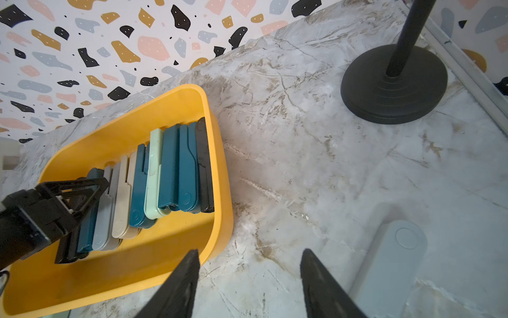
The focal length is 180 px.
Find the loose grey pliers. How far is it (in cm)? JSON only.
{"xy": [390, 261], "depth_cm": 16.0}
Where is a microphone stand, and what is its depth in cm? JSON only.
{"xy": [393, 85], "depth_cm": 22.4}
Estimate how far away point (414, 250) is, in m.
0.157
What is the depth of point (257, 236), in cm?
23.2
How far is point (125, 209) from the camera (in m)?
0.281
